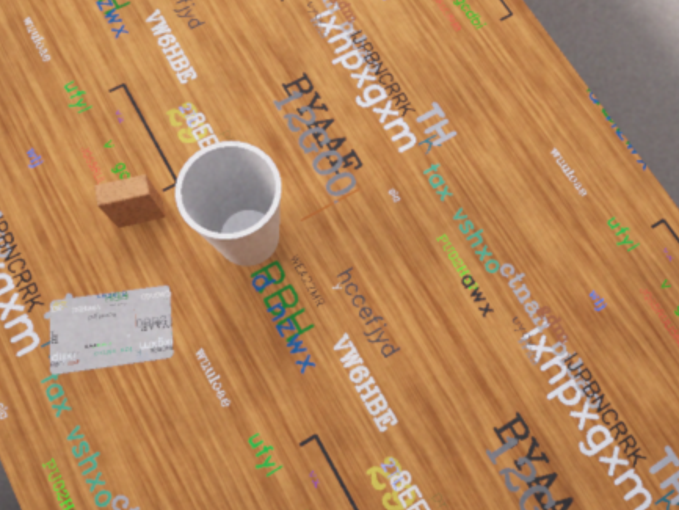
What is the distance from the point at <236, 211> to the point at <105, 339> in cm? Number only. 13.2
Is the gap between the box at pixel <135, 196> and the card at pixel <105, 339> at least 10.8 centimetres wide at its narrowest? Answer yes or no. No
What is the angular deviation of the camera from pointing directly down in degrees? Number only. 16
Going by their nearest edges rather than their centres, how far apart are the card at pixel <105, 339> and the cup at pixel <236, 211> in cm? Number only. 4.6
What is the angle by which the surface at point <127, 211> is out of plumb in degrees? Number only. 0
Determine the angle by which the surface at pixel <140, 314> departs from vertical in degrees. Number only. 90
